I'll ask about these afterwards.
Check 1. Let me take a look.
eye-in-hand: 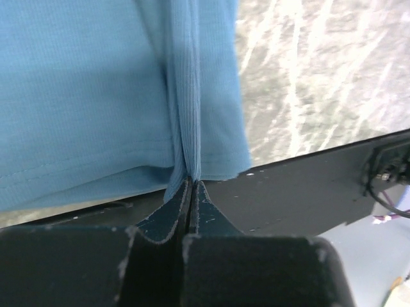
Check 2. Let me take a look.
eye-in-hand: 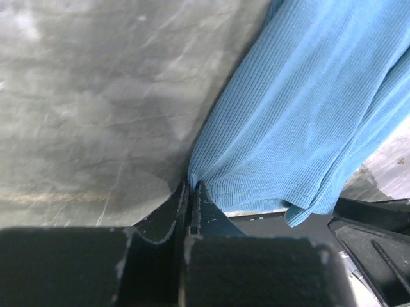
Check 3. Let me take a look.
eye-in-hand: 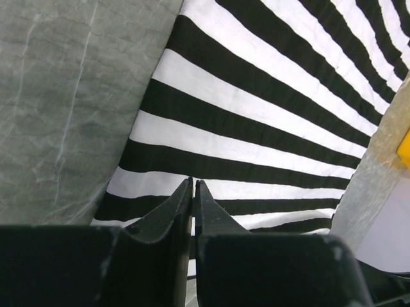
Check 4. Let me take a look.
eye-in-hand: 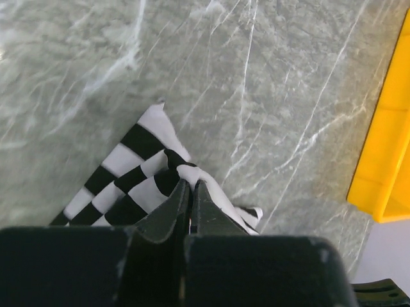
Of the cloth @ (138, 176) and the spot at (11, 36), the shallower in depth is the spot at (11, 36).
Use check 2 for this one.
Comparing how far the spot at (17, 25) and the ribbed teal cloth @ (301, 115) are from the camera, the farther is the ribbed teal cloth @ (301, 115).
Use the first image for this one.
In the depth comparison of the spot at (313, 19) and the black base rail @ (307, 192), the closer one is the spot at (313, 19).
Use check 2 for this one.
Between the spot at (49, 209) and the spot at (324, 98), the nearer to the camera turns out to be the spot at (49, 209).
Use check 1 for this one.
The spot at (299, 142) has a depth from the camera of 0.24 meters.
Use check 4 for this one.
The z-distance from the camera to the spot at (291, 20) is 0.26 meters.
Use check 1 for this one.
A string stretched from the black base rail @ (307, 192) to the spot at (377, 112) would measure 0.13 meters.
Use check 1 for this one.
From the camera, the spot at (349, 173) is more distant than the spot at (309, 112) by 0.07 meters.
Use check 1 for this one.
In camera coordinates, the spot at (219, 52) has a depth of 0.16 meters.
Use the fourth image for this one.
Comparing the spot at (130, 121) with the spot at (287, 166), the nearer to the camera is the spot at (130, 121).
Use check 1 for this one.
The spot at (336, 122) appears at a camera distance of 0.26 meters.
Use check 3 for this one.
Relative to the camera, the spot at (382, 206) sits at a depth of 0.69 meters.
